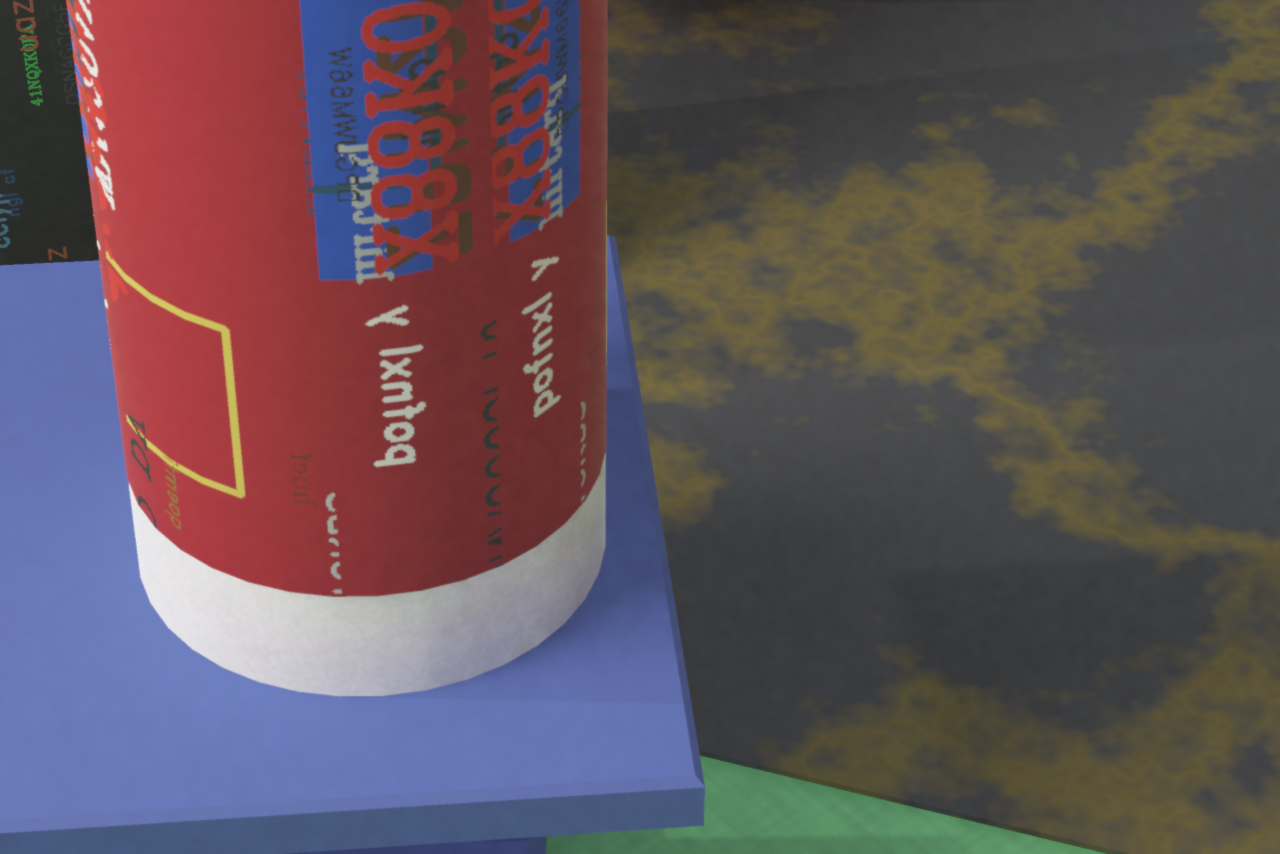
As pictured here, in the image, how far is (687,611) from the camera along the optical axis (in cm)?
43.9

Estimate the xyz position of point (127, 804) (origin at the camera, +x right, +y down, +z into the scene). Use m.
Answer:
(-0.055, 0.041, 0.319)

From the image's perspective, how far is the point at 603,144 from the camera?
1.033 feet

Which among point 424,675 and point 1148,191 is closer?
point 424,675

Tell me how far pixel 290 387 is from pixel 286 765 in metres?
0.045

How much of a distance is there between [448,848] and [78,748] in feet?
0.255

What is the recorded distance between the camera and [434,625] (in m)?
0.328

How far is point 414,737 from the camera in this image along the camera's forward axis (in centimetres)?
32.8

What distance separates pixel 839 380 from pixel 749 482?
3.1 centimetres

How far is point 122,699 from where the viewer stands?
332 millimetres

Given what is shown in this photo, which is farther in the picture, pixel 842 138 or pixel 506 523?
pixel 842 138

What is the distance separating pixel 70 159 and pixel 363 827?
0.171m

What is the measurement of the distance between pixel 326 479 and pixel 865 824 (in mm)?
124

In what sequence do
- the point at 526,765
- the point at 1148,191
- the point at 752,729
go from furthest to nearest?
the point at 1148,191 → the point at 752,729 → the point at 526,765

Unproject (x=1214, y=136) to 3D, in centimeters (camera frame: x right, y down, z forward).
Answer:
(10.5, -5.3, 54.2)

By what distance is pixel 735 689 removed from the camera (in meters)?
0.426

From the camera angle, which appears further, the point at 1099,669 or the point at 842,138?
the point at 842,138

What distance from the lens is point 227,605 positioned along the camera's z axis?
1.080ft

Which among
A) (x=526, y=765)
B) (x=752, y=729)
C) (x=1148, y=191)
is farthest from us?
(x=1148, y=191)

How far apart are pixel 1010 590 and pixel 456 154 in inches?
6.93

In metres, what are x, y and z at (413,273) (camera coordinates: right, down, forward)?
(-0.023, -0.015, 0.298)

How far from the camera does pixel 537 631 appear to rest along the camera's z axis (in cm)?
33.8

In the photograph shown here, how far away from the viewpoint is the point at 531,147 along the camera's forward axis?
0.298 meters
